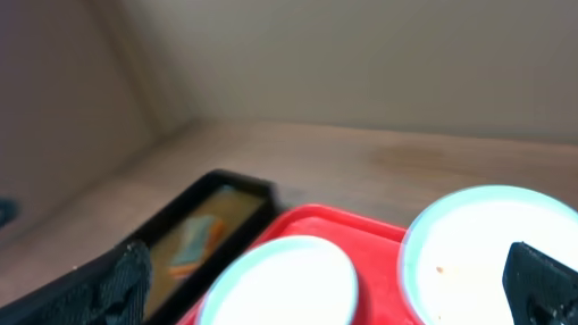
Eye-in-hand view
fingertip plane to the plate at (x=463, y=232) (cm) = 25.4
side shift to align with the plate at (x=463, y=232) (cm; positive means right) = +15.0
